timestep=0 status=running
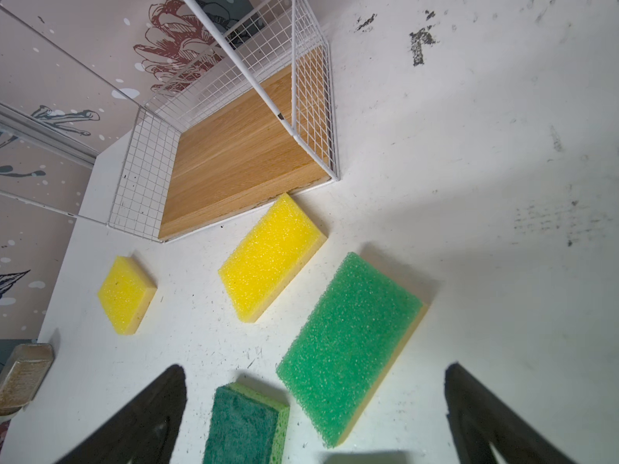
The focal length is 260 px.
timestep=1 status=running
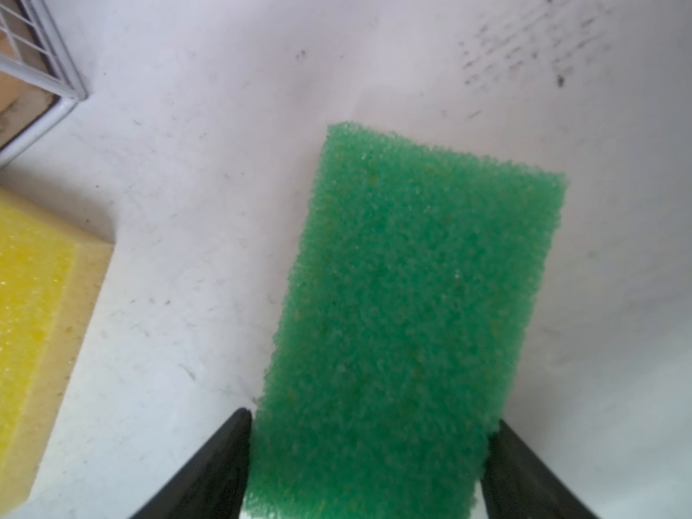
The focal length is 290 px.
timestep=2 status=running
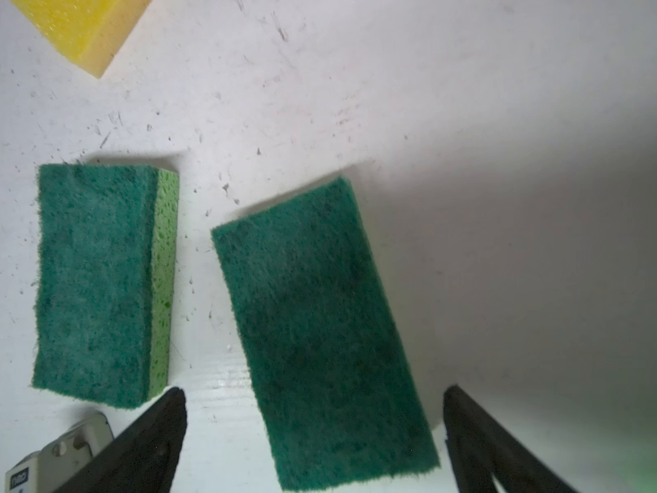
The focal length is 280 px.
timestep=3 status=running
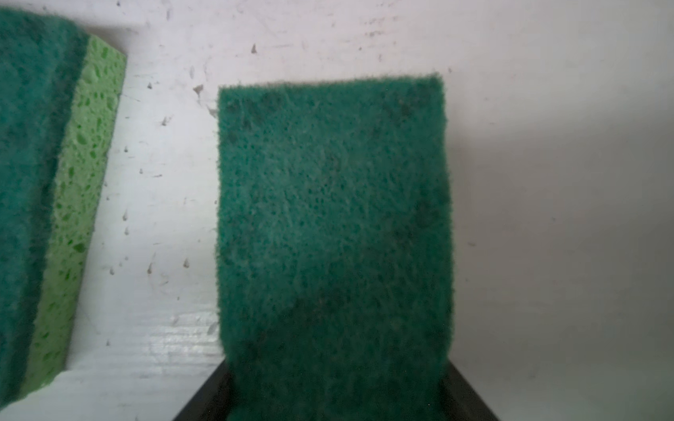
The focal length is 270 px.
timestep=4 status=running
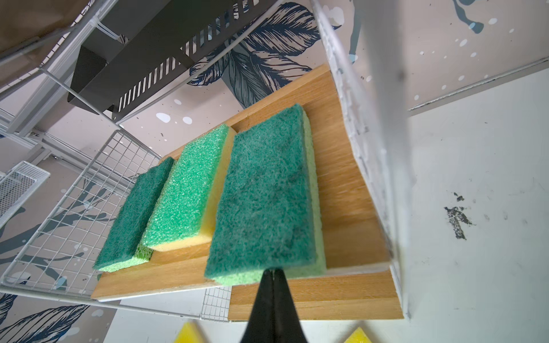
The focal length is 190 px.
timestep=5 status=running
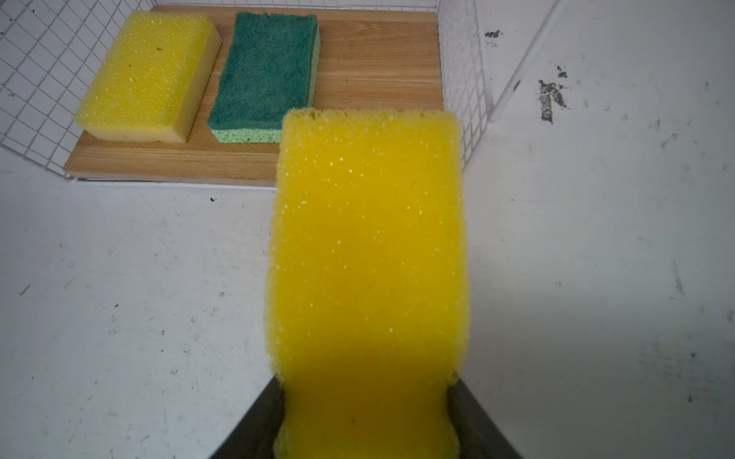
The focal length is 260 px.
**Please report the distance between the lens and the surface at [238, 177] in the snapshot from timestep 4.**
13.8 cm, roughly.

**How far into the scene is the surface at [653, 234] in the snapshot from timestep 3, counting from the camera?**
About 9.8 cm.

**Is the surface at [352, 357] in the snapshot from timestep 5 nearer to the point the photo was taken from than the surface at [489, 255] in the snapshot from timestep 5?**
yes

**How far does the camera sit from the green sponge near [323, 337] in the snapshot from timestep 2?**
About 11.7 cm.

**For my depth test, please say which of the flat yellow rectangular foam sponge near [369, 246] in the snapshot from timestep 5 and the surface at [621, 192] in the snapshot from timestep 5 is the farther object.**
It would be the surface at [621, 192] in the snapshot from timestep 5.

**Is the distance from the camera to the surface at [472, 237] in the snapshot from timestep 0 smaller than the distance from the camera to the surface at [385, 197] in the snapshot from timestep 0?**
yes

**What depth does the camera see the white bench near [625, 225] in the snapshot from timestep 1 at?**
I'd estimate 8.6 cm.

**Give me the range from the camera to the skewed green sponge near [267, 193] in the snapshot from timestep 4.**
11.6 cm or so.

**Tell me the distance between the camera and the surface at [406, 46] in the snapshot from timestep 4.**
36.1 cm.

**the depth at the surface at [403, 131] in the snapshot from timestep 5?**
Roughly 9.4 cm.

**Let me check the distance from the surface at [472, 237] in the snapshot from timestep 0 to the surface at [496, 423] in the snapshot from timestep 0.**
14.9 cm or so.

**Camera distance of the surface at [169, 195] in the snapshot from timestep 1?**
About 12.0 cm.

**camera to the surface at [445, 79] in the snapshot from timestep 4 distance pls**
It's roughly 39.4 cm from the lens.

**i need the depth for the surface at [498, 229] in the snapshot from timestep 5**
Its depth is about 19.3 cm.

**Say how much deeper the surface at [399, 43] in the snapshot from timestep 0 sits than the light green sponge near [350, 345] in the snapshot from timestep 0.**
8.9 cm behind.

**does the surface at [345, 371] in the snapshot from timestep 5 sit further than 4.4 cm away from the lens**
yes

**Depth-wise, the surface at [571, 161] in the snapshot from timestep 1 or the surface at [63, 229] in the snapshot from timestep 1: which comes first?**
Going with the surface at [571, 161] in the snapshot from timestep 1.

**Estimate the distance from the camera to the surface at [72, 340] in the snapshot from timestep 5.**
Depth: 16.8 cm.

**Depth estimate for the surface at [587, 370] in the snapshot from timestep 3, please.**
It's about 9.8 cm away.

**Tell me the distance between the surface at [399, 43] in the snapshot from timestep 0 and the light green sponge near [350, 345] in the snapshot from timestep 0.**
Just about 29.4 cm.

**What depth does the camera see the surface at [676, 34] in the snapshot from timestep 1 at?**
It's about 8.2 cm away.

